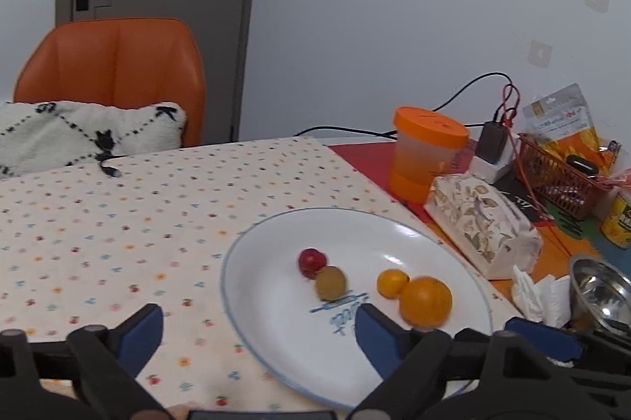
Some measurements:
> If the large orange at pixel (426, 299) were picked up and set down at the brown fruit at pixel (330, 281), which way would it have moved across the image: left or right?
left
> hey, in this photo is the plate at pixel (302, 338) on the left or right side of the large orange at pixel (426, 299)?
left
> Hey, can you tell me if the brown fruit at pixel (330, 281) is wider than 1 centimetre? True or false?
true
